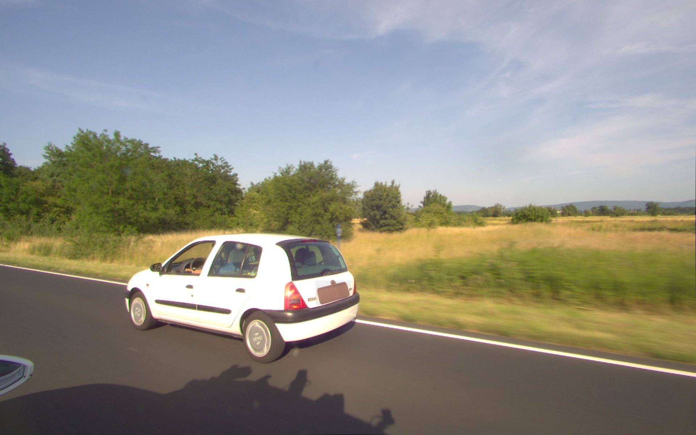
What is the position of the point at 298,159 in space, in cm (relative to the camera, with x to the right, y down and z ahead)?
(-395, -493, 2832)

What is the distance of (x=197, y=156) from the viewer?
2230 inches

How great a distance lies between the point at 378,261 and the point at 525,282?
253 inches

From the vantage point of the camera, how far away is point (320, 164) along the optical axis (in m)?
29.0

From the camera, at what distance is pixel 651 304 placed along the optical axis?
773 cm

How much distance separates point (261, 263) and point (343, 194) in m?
24.0

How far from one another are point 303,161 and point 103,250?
15.9m

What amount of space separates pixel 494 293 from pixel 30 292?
1144cm

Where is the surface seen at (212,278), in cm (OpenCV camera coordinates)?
(-170, 66, 446)

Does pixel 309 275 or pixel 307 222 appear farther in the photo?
pixel 307 222

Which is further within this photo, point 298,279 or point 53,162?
point 53,162

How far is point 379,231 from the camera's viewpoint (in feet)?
131

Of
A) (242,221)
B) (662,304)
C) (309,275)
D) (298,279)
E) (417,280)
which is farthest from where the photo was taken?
(242,221)

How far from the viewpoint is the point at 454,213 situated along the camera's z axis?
6616cm

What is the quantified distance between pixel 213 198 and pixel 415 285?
4999 cm

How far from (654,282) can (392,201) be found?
3263cm

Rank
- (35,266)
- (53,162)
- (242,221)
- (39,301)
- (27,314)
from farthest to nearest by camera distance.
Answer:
(53,162)
(242,221)
(35,266)
(39,301)
(27,314)

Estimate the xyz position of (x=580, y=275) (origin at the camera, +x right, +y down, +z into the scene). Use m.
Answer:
(5.71, 1.22, 8.75)

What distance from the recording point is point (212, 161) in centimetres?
5999

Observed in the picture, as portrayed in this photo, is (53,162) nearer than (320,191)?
No

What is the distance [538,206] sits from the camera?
73234mm

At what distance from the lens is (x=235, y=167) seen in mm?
59876

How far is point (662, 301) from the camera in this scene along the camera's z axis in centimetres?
761
